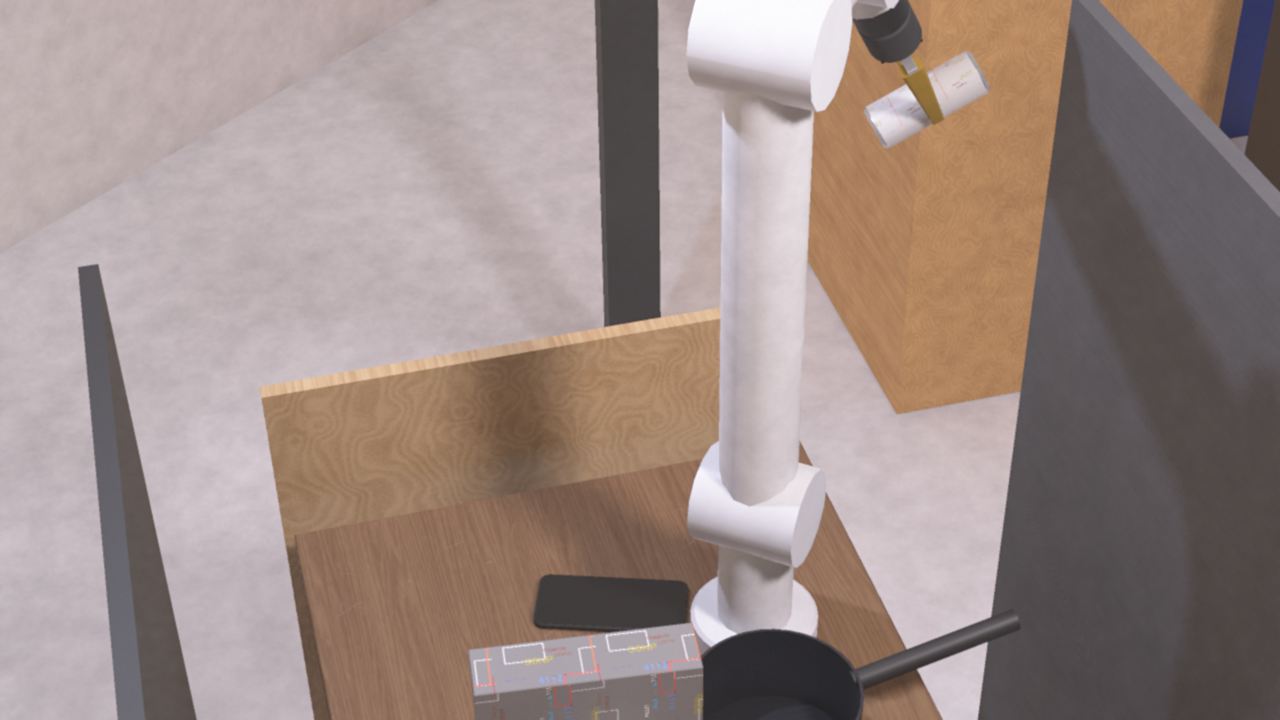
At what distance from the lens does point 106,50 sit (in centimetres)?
424.3

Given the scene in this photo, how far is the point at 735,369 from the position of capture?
1880 mm

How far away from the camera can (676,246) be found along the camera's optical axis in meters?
4.203

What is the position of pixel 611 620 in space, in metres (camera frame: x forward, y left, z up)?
(2.144, 0.030, -0.274)

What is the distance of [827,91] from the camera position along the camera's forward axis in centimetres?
169.8

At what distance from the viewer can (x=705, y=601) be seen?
2.127 meters

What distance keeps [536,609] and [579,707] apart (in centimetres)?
42.9

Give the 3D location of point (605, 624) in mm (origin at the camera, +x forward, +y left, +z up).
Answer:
(2140, 36, -278)

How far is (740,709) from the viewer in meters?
2.049

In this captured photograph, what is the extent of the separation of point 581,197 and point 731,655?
243.1 centimetres

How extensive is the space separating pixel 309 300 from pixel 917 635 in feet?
4.778

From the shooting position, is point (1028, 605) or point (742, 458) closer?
point (742, 458)

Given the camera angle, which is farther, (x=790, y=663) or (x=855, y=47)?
(x=855, y=47)

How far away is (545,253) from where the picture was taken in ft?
13.745

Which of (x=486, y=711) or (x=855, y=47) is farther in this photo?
(x=855, y=47)

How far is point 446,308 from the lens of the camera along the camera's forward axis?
159.22 inches

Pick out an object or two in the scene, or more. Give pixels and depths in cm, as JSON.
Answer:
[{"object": "phone", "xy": [608, 603], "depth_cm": 216.4}]

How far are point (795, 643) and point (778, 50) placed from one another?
64.6 centimetres
